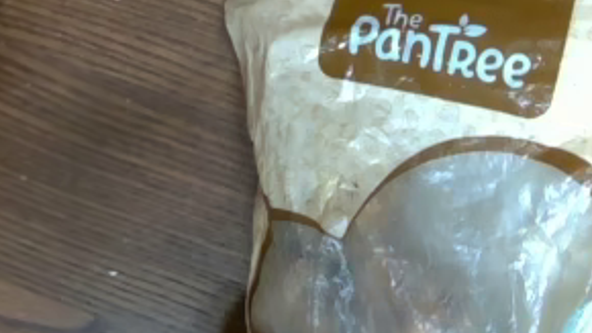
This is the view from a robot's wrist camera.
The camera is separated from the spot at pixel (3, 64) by 0.246 meters.
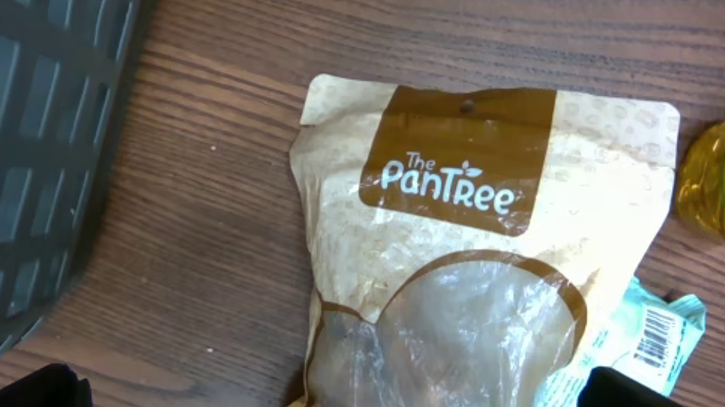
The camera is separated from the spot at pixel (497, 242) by 0.201 meters.
